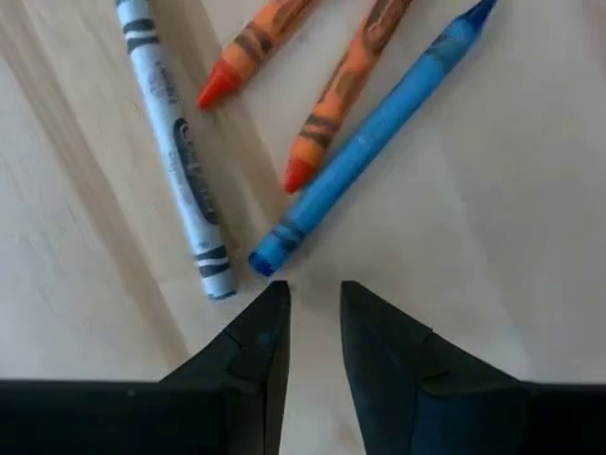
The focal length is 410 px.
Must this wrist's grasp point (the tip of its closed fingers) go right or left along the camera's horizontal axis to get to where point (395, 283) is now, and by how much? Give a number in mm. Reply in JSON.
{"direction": "right", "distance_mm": 22}

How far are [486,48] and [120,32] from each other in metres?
0.098

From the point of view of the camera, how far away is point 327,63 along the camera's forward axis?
0.360ft

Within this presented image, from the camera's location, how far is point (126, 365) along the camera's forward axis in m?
0.116

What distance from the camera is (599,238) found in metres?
0.117

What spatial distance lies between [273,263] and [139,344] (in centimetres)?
4.7

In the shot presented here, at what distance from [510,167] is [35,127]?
5.14 inches

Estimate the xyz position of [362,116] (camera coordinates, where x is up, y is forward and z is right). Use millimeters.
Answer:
(30, 111, 16)

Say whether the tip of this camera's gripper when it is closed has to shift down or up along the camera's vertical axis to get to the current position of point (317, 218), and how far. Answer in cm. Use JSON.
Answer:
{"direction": "up", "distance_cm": 2.2}

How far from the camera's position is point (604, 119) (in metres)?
0.114

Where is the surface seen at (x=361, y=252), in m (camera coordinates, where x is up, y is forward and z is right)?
(-0.007, 0.115, 0.016)

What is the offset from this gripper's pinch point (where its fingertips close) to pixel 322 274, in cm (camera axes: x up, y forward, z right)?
(0.7, 0.6, 0.1)

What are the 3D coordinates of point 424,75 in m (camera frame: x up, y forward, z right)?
(0.038, 0.105, 0.031)

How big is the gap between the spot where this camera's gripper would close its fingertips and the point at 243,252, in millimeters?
25

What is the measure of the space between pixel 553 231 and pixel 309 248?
0.068 m

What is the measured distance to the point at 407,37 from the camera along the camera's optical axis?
0.110 metres

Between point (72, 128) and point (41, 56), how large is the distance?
2.1 cm

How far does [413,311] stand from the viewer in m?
0.117

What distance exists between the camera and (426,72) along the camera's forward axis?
0.105 m

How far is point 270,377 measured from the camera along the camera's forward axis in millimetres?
62

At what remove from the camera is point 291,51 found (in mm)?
109

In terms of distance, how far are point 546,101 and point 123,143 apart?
0.115 metres
